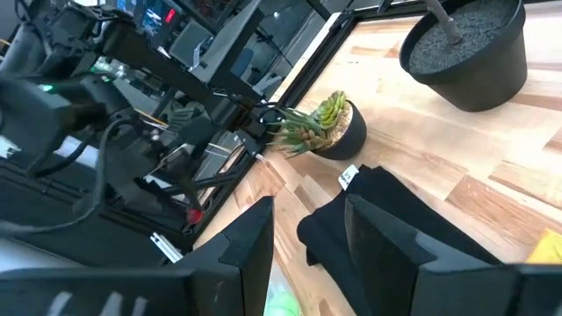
Question: Checking alignment with the black cloth at (x=406, y=205): does the arm go left or right?
Answer: right

Question: Estimate the left/right move needed to align the gripper with the small succulent at (x=323, y=122). No need to be exact. Don't use digits.
Answer: right: five centimetres

Question: Quick check: fingertips to the black cloth at (x=406, y=205), along the approach axis, how far? No need to be exact. Don't use digits.
Answer: twenty-one centimetres

Question: How far ahead of the fingertips is the small succulent at (x=323, y=122), measured along the gripper's pointing direction? No need to be exact. Don't use digits.
Answer: thirty-five centimetres

